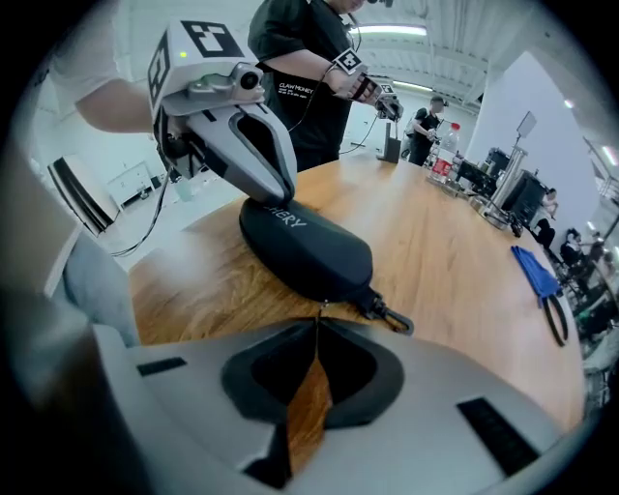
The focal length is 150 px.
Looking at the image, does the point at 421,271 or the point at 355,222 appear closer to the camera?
the point at 421,271

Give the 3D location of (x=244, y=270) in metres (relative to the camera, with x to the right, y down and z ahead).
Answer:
(-0.074, 0.027, 0.143)

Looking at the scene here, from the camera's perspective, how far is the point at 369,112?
11.401 ft

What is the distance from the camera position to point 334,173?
35.8cm

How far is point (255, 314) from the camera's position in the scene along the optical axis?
0.369 ft

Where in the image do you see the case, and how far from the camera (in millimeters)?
[304,246], 108 millimeters

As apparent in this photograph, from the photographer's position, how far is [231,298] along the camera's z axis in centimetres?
12.1

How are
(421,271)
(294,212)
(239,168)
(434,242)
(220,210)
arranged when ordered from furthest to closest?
(220,210), (434,242), (421,271), (294,212), (239,168)

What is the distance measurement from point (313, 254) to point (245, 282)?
7.8 centimetres

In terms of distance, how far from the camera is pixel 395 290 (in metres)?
0.13

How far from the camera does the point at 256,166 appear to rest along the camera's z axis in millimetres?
107

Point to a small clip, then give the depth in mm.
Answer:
[393,316], 112 mm

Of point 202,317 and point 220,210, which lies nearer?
point 202,317

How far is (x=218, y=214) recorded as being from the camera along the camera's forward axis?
21.2 cm

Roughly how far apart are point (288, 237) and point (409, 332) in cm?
13.4

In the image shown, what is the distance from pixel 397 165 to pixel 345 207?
470 millimetres

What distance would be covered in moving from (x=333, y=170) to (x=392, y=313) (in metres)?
0.37

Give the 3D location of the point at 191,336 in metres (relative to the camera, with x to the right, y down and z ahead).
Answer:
(-0.107, 0.080, 0.091)

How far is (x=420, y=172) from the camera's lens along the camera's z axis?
1.600 ft
